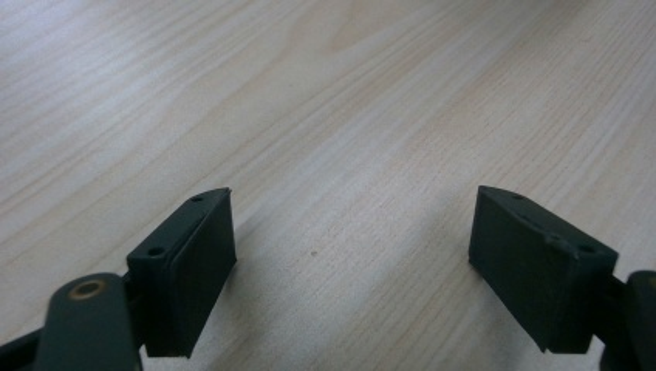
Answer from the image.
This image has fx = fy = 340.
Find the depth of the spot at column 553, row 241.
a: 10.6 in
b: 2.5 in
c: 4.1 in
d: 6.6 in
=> b
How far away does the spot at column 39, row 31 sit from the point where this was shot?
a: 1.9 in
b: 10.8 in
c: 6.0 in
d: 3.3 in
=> c
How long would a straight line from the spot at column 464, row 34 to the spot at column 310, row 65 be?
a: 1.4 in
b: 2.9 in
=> b
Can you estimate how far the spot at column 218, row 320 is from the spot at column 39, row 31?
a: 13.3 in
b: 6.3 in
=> b
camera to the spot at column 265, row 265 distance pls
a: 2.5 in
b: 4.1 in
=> b
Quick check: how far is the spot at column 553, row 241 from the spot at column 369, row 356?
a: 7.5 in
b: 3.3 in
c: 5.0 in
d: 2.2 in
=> d
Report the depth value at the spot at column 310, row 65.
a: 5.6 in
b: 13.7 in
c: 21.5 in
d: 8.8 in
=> a
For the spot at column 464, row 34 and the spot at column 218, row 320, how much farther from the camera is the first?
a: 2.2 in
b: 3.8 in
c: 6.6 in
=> a
